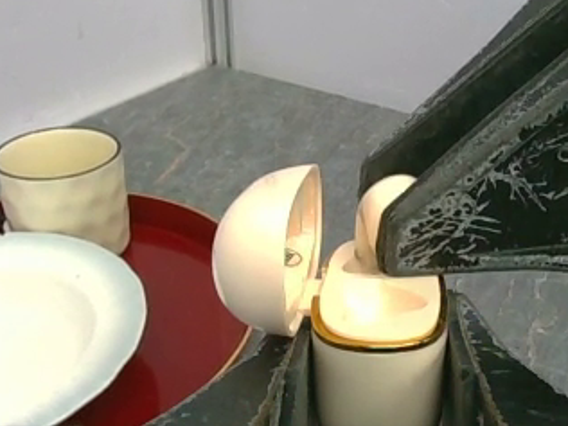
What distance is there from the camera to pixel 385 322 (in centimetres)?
11.0

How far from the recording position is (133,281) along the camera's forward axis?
1.582 feet

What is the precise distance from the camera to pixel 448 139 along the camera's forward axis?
140 millimetres

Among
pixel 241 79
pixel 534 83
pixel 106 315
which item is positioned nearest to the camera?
pixel 534 83

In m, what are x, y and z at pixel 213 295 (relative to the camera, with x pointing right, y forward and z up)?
(-0.051, 0.536, -0.062)

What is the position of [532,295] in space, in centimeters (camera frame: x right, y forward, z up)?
(19.5, 53.1, -6.5)

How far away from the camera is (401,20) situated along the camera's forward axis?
831mm

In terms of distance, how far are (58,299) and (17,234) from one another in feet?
0.220

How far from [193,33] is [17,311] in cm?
57.1

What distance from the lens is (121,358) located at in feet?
1.392

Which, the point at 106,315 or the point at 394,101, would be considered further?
the point at 394,101

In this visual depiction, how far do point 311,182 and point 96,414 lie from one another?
1.129 feet

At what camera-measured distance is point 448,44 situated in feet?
2.653

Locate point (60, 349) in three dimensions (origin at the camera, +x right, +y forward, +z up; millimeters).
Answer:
(-139, 468, -86)

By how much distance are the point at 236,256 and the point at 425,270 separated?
0.038m

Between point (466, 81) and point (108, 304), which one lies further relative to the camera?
point (108, 304)

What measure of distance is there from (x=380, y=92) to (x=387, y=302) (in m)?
0.795

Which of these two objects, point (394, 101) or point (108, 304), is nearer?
point (108, 304)

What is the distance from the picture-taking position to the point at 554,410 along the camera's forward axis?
0.085 m

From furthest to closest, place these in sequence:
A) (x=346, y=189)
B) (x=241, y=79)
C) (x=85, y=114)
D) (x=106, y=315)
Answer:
(x=241, y=79), (x=85, y=114), (x=346, y=189), (x=106, y=315)

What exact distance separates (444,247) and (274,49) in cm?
86.8

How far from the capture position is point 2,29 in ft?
2.471

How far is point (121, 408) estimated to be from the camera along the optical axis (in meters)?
0.441
